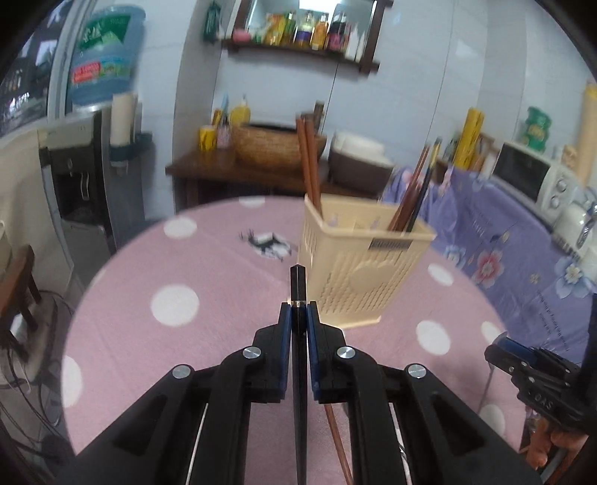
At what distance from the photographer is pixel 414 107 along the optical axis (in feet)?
3.115

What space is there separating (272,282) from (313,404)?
0.189 metres

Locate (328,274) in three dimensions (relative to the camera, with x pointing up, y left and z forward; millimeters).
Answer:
(-23, -28, 217)

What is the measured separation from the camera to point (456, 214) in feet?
2.769

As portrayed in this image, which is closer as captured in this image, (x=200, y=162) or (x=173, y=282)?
(x=173, y=282)

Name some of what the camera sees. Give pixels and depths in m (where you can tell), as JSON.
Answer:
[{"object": "water dispenser", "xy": [86, 179]}, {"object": "pink dotted table", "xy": [186, 261], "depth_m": 0.338}, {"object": "wooden side table", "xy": [238, 168], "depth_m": 0.762}, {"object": "cream utensil holder", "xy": [358, 269], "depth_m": 0.220}, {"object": "black chopstick", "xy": [298, 283], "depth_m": 0.136}]

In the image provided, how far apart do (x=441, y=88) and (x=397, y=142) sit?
18.59 inches

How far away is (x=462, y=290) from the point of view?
416mm

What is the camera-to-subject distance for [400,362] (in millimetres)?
257

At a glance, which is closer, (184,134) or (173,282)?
(173,282)

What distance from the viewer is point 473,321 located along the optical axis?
33.8cm

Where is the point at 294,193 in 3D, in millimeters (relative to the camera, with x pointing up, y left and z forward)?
(209, 15, 818)

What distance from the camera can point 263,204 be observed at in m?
0.549

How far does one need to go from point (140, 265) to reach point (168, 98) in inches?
27.12

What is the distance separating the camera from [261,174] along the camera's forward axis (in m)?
0.741

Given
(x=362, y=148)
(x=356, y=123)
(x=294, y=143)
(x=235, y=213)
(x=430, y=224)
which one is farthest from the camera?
(x=356, y=123)

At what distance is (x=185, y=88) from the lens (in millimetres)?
640

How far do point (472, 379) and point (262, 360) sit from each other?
36.0cm
